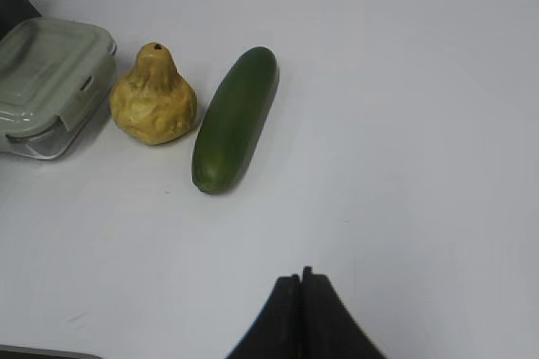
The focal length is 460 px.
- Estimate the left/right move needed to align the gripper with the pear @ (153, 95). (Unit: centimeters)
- 12 centimeters left
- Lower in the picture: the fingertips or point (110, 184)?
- the fingertips
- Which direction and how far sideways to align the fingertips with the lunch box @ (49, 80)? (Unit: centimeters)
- 21 centimeters left
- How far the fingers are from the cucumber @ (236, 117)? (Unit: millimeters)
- 315 millimeters
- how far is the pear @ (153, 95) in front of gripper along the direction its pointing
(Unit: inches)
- 12 inches
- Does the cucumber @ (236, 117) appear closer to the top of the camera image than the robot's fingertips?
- yes
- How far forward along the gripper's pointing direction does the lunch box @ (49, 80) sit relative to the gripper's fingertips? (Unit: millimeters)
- 318 millimeters
